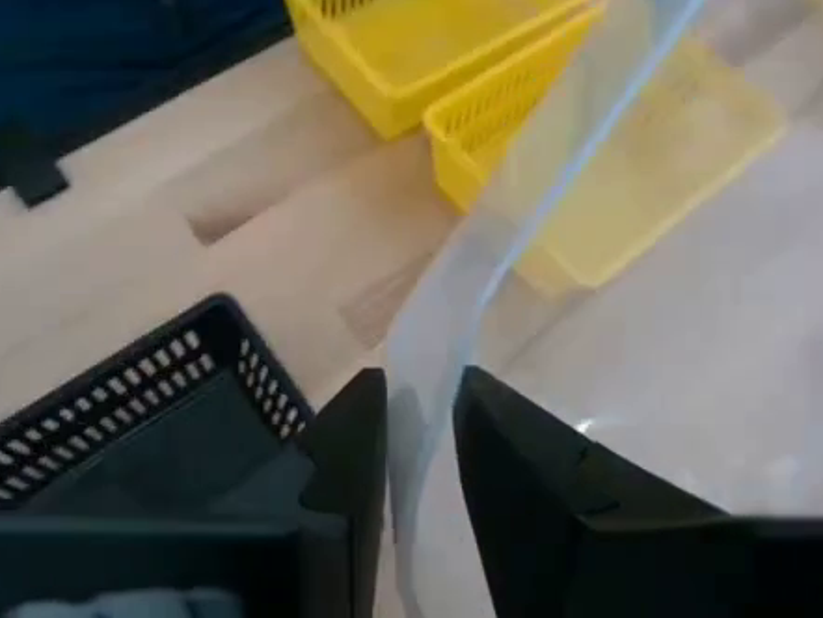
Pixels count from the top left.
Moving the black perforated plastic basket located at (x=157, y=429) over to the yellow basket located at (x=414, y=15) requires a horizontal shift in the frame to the right.
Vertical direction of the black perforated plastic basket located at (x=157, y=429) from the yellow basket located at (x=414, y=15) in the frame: down
